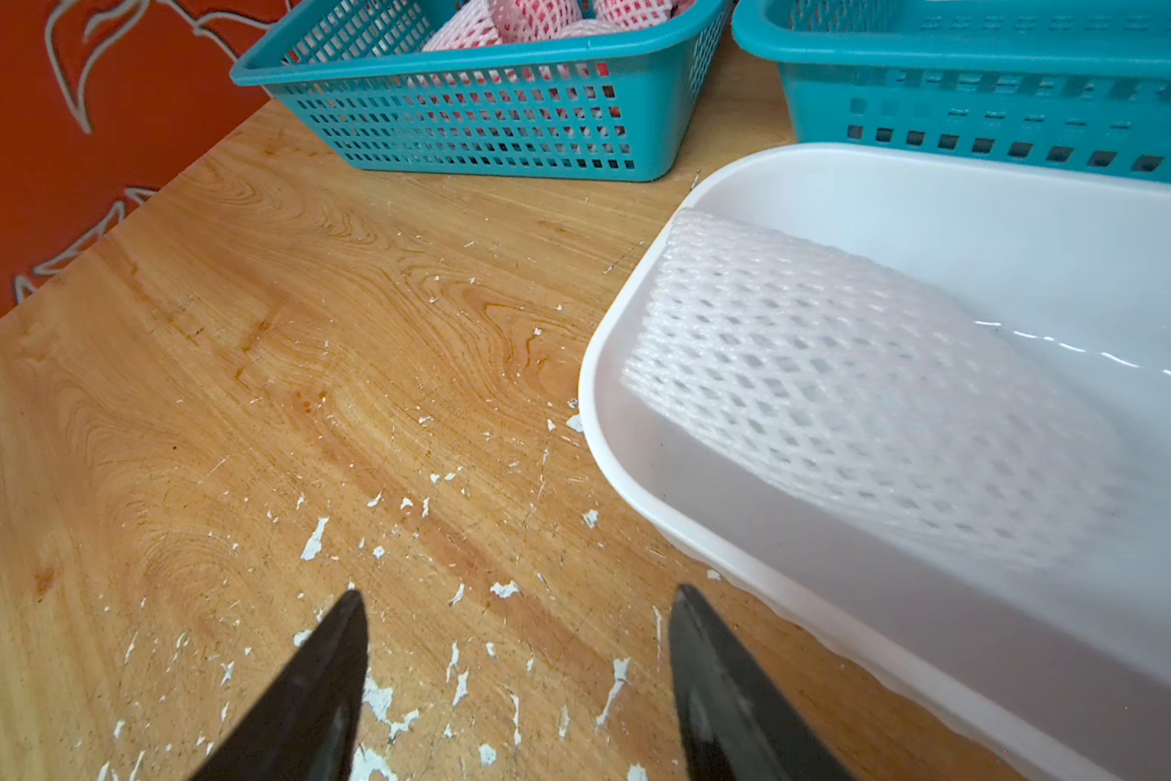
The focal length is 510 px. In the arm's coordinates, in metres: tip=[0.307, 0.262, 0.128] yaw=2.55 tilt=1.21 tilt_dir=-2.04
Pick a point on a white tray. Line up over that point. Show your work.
White tray: pixel (1099, 666)
Going straight down, the gripper lands at: (619, 707)
Error right in the image ≈ 0.139 m
Error up in the image ≈ 0.007 m
Image right, in the arm's axes = (cos(yaw), sin(yaw)) = (cos(2.55), sin(2.55)) = (-0.830, 0.558)
Image up, in the arm's axes = (-sin(yaw), cos(yaw)) = (-0.558, -0.830)
Move = error right · image right + error up · image up = 0.139 · (-0.830, 0.558) + 0.007 · (-0.558, -0.830) = (-0.119, 0.072) m
Target = tip + move = (0.307, 0.262) + (-0.119, 0.072) = (0.188, 0.334) m
Distance to move = √((-0.119)² + 0.072²) = 0.139 m
Lined up before moving (within 0.02 m)? 0.139 ≥ 0.02, so no
